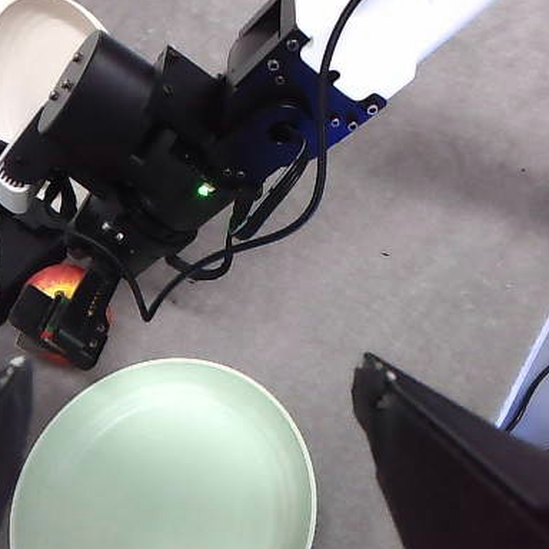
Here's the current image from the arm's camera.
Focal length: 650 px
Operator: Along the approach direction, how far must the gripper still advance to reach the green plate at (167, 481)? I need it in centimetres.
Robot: About 25.1 cm.
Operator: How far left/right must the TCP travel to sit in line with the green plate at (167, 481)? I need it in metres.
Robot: Left 0.020 m.
